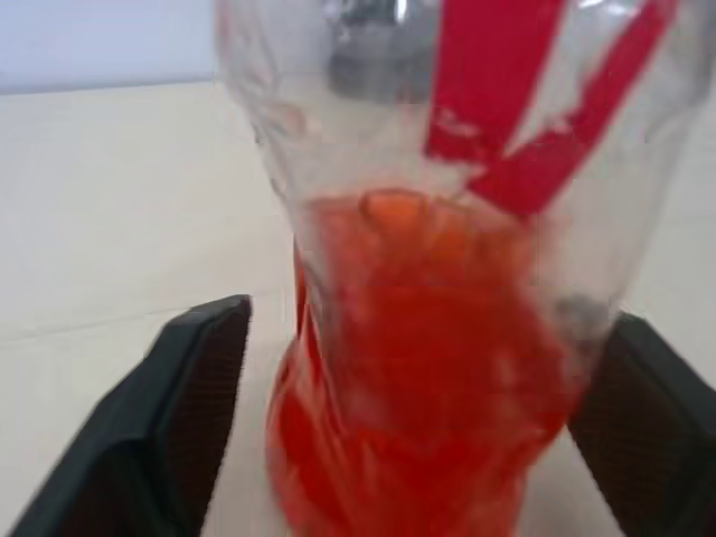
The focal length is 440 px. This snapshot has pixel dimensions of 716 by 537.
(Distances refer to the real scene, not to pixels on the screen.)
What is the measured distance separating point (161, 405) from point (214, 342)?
0.017 meters

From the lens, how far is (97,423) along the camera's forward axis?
0.059 metres

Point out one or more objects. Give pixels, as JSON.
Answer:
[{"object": "bottle", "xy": [448, 281]}]

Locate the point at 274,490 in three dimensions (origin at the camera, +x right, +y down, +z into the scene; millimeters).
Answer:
(-19, 49, 98)

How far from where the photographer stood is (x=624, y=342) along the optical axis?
0.243 ft

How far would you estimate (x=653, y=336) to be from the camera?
0.079 metres

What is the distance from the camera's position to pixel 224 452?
82 millimetres

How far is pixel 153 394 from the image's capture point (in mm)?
61

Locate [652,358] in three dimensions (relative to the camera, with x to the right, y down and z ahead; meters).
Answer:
(0.048, 0.014, 0.071)

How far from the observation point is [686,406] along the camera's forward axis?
0.064 m

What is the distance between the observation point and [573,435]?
85 millimetres

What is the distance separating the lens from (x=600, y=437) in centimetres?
7.8
